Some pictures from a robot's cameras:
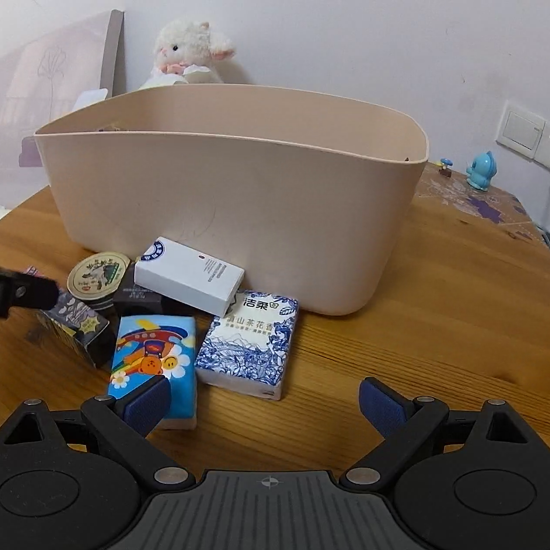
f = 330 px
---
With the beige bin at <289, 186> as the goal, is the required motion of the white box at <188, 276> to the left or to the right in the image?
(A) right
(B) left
(A) right
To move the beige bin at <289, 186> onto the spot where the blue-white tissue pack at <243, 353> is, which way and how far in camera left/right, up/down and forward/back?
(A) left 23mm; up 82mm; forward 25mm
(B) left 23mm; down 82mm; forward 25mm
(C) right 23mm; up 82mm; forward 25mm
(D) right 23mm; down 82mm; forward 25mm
(B) left 23mm; down 82mm; forward 25mm
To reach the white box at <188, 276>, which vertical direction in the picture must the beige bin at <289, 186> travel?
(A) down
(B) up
(A) down
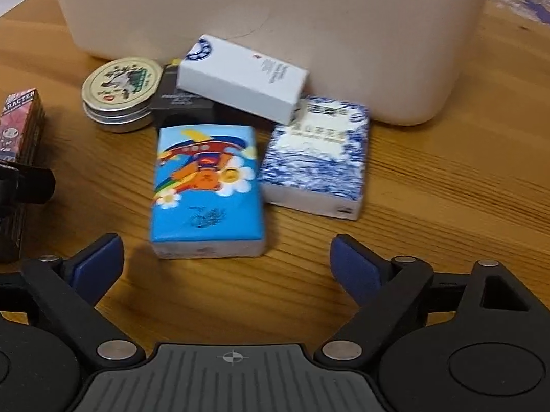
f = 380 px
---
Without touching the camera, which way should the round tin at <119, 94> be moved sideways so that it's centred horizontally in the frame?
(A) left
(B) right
(B) right
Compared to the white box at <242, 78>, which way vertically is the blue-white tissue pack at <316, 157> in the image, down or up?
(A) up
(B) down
(B) down
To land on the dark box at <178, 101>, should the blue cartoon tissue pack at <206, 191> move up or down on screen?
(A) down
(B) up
(B) up
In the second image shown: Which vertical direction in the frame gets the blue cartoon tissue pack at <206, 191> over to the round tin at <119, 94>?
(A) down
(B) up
(B) up
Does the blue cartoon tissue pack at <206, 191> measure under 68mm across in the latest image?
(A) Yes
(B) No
(A) Yes
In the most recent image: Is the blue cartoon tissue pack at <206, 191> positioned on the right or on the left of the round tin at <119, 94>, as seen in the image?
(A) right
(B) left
(A) right
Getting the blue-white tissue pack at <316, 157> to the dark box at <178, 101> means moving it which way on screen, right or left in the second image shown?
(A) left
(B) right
(A) left
